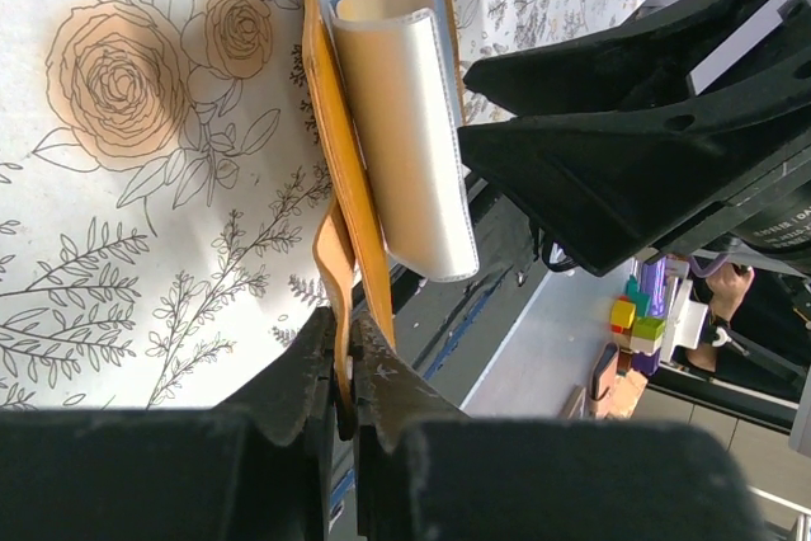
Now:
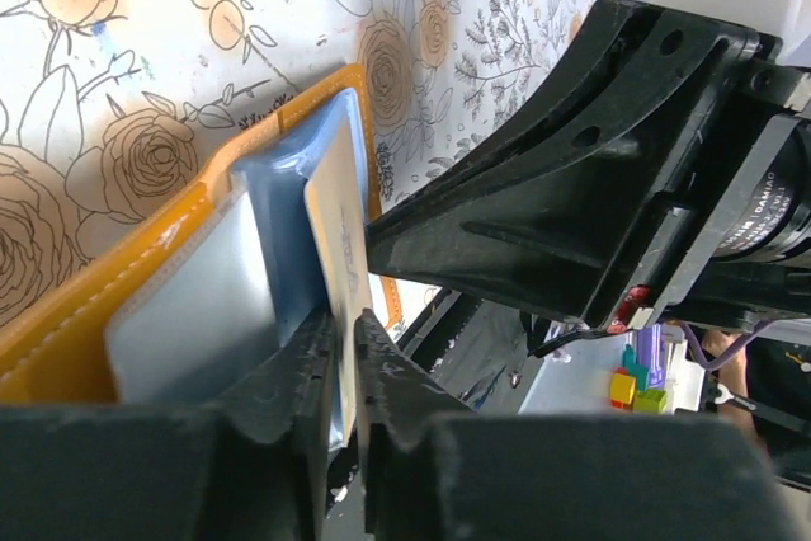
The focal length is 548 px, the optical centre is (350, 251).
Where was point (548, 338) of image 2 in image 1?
[554, 254]
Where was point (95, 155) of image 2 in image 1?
[201, 19]
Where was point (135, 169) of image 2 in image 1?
[228, 35]
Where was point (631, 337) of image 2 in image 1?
[636, 267]
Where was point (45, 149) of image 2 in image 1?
[168, 9]
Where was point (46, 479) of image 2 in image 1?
on the gripper
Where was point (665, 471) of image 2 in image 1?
on the gripper
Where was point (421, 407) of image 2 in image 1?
on the gripper
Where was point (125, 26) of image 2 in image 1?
out of view
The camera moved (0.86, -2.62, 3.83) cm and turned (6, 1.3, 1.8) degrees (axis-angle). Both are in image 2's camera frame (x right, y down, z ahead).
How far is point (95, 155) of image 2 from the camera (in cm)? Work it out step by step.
In image 1: (201, 19)
Lens distortion: small
Corrected for the turn = (201, 19) rotated by (-6, -1.3, -1.8) degrees = (187, 88)
Disparity in x = 187 - 95 = 92 px
Pixels from centre = 187 - 350 = -163 px
Depth = (focal length * move right - pixels from centre * move ahead) / disparity = (548 * 0.86 - (-163) * 3.83) / 92 = (471.28 - (-624.29)) / 92 = 1095.57 / 92 = 11.9 cm
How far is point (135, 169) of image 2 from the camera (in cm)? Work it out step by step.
In image 1: (228, 35)
Lens distortion: small
Corrected for the turn = (228, 35) rotated by (-6, -1.3, -1.8) degrees = (214, 102)
Disparity in x = 214 - 135 = 79 px
Pixels from centre = 214 - 350 = -136 px
Depth = (focal length * move right - pixels from centre * move ahead) / disparity = (548 * 0.86 - (-136) * 3.83) / 79 = (471.28 - (-520.88)) / 79 = 992.16 / 79 = 12.6 cm
